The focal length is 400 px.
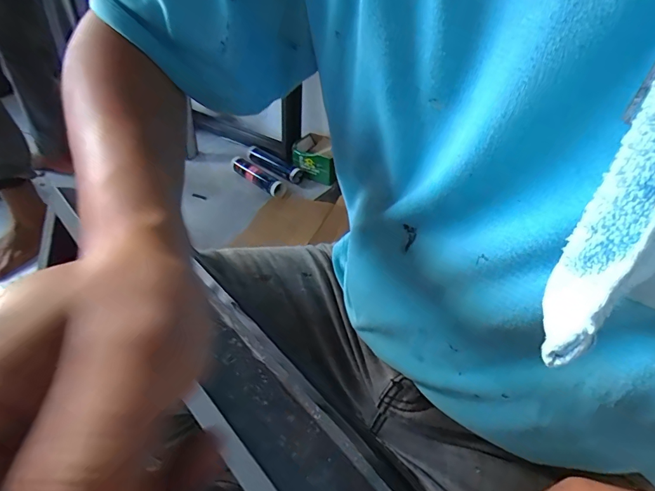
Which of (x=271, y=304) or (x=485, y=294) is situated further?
(x=271, y=304)

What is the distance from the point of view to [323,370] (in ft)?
1.169

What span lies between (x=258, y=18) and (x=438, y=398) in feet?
0.936

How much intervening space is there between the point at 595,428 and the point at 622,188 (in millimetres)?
154

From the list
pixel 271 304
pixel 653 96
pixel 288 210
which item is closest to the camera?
pixel 653 96

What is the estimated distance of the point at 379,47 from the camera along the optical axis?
0.668 ft

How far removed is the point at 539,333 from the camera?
0.208 m

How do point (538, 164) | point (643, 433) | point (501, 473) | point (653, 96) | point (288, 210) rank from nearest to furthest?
point (653, 96) < point (538, 164) < point (643, 433) < point (501, 473) < point (288, 210)

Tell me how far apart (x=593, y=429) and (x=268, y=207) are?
3.139 feet

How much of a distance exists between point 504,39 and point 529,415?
0.206 metres

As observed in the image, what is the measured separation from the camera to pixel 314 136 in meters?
1.247

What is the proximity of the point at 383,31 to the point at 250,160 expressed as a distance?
1.113 metres

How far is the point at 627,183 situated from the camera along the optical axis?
138 mm

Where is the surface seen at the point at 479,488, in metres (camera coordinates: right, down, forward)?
(0.103, 0.164, 0.269)

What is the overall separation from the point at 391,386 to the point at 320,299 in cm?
10.4

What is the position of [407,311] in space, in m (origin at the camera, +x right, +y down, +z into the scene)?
(0.055, 0.046, 0.275)

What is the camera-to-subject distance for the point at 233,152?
3.946ft

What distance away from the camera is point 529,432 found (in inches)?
9.58

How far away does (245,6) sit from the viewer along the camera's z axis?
24.1 cm

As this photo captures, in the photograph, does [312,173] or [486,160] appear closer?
[486,160]

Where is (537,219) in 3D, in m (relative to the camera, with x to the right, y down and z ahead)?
(0.100, -0.012, 0.190)

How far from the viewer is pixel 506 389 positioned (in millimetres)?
241
